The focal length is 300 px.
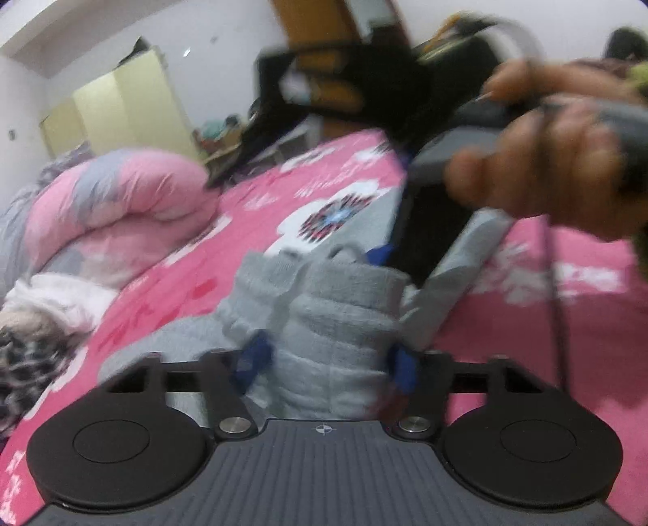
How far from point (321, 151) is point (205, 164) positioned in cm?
118.8

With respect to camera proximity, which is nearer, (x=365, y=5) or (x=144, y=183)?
(x=144, y=183)

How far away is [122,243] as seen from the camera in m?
0.598

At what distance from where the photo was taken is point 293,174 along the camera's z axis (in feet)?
2.890

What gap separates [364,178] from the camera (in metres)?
0.575

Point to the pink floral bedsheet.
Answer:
[251, 211]

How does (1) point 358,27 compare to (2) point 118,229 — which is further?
(1) point 358,27

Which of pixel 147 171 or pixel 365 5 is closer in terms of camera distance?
pixel 147 171

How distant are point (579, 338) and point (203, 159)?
2184 millimetres

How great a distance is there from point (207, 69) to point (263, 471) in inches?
104.71

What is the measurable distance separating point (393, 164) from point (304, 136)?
1.717m

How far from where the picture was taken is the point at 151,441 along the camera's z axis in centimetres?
4.8

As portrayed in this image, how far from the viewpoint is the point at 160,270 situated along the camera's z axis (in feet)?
1.918

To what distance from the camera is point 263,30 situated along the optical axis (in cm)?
196.4

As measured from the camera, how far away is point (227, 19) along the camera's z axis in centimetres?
183.6

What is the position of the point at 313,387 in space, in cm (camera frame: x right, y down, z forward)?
(-0.5, 5.1, 12.1)

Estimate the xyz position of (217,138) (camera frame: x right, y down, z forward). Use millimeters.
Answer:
(-781, -930, 1976)

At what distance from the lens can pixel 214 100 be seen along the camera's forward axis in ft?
6.647

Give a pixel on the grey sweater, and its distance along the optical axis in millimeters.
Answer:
(340, 308), 125 millimeters
